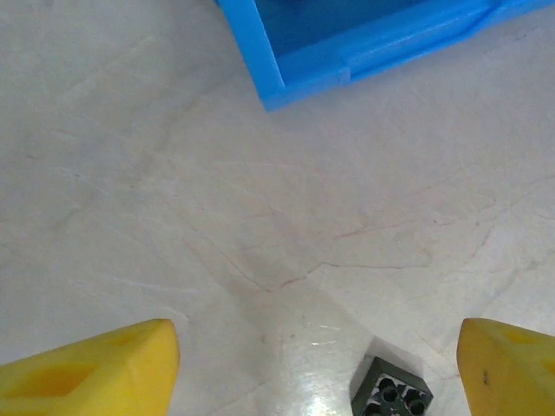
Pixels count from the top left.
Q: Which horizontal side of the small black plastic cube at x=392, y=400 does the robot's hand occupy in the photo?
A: left
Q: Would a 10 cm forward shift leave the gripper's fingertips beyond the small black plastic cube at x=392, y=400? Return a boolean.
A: True
